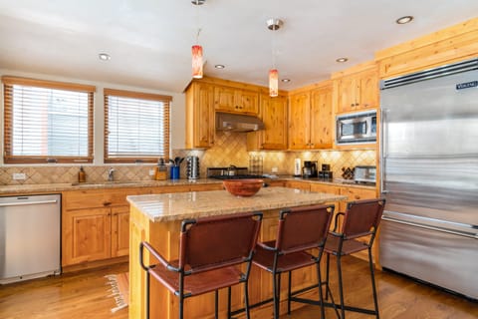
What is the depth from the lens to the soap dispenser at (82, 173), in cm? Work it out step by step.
Edge pixels: (81, 166), (81, 183)
Physical size parallel to the image plane ~ 22.2 cm
Apparent size = 183 - 166 = 17 px
Focal length ~ 270 px
Distance from the camera = focal length * physical size / apparent size = 270 * 22.2 / 17 = 352.6 cm
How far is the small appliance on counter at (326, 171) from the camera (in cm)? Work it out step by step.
Edge pixels: (325, 163), (325, 179)
Physical size parallel to the image plane ~ 27.9 cm
Apparent size = 179 - 163 = 16 px
Distance from the camera = focal length * physical size / apparent size = 270 * 27.9 / 16 = 470.8 cm
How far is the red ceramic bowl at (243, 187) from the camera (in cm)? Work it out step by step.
Edge pixels: (223, 185), (263, 185)
Physical size parallel to the image plane ~ 31.5 cm
Apparent size = 263 - 223 = 40 px
Distance from the camera = focal length * physical size / apparent size = 270 * 31.5 / 40 = 212.6 cm
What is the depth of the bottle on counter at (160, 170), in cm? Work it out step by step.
Edge pixels: (161, 157), (161, 180)
Physical size parallel to the image plane ~ 34.8 cm
Apparent size = 180 - 157 = 23 px
Distance from the camera = focal length * physical size / apparent size = 270 * 34.8 / 23 = 408.5 cm
